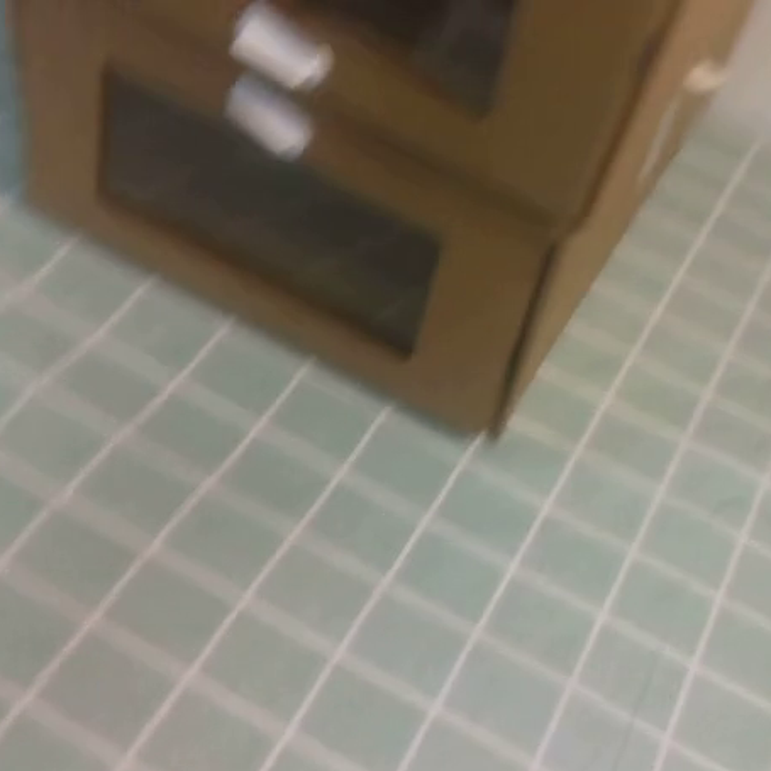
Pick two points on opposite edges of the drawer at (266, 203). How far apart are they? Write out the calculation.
Real size ≈ 27.6 cm
Opposite edges: (22, 76), (518, 335)
Size in pixels = √((518 - 22)² + (335 - 76)²) = 560 px
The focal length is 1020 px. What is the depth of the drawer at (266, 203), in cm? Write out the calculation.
Depth = focal length × real size / size in pixels = 1020 × 27.6 / 560 = 50.3 cm
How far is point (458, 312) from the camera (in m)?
0.482
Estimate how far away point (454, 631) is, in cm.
46.9
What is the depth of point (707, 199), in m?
0.713
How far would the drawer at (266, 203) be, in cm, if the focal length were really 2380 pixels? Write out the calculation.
Depth = focal length × real size / size in pixels = 2380 × 27.6 / 560 = 117.3 cm
